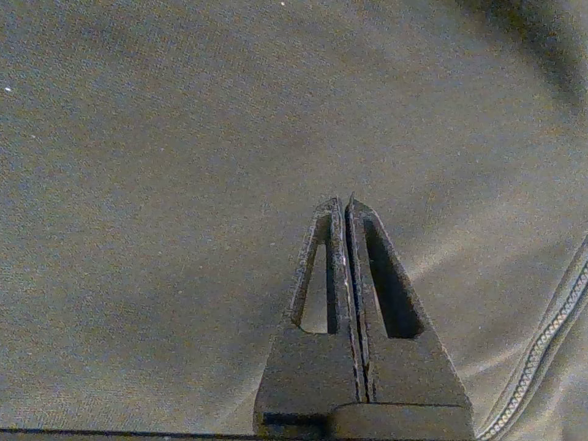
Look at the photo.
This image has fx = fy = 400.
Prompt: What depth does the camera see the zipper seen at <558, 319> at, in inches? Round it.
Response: 8

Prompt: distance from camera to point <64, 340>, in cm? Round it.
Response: 13

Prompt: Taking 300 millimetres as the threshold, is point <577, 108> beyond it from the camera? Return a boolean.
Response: False

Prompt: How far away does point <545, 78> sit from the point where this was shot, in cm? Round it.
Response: 17

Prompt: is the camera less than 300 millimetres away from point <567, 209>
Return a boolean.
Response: True

